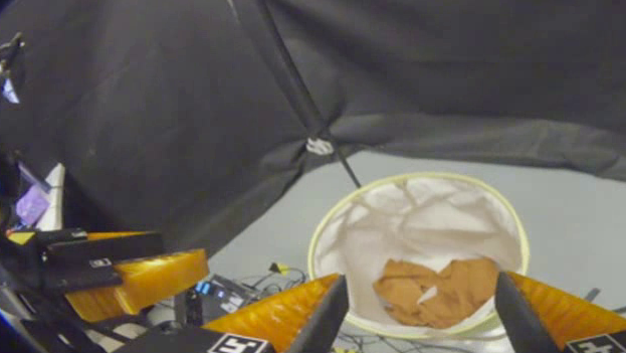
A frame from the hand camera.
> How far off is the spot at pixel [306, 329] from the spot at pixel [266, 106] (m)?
about 1.130 m
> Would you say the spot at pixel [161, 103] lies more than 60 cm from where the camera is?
yes
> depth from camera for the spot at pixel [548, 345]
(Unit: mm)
about 66 mm
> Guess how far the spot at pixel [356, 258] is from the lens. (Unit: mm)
about 733 mm
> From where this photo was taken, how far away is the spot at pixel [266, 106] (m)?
about 1.163 m
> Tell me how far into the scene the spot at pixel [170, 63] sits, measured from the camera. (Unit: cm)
about 86.8 cm
